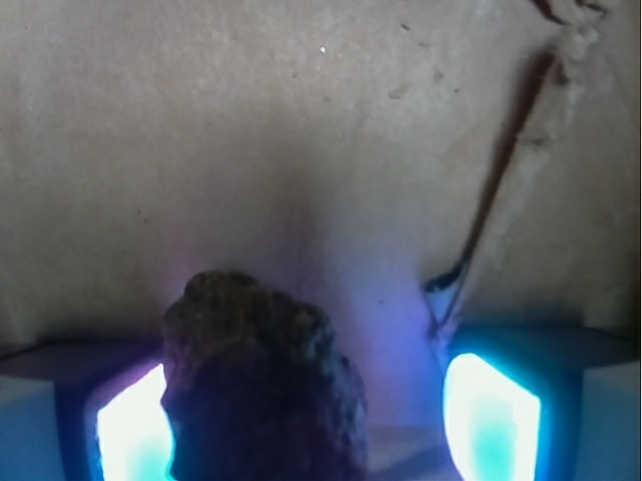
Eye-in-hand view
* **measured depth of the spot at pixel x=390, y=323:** 2.4 inches
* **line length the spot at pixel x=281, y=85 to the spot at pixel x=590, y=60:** 2.0 inches
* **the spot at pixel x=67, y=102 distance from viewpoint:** 1.9 inches
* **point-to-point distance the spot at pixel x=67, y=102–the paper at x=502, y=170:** 2.8 inches
